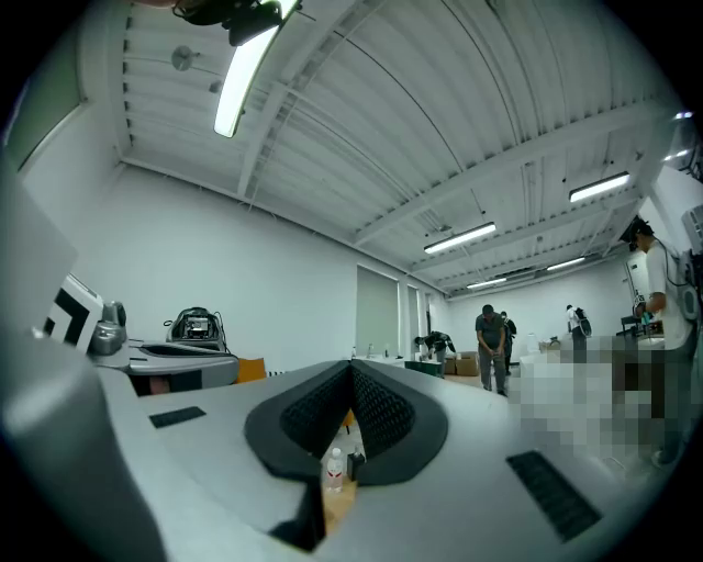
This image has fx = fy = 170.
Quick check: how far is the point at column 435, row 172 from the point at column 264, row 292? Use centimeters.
That's roughly 257.7 centimeters.
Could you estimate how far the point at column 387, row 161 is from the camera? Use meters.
Estimated at 1.590 meters.
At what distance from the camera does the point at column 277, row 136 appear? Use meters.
Around 1.283 meters.
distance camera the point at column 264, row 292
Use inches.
77.5 inches or so.
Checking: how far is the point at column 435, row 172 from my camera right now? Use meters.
The depth is 1.634 meters.
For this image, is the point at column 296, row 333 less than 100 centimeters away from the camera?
no
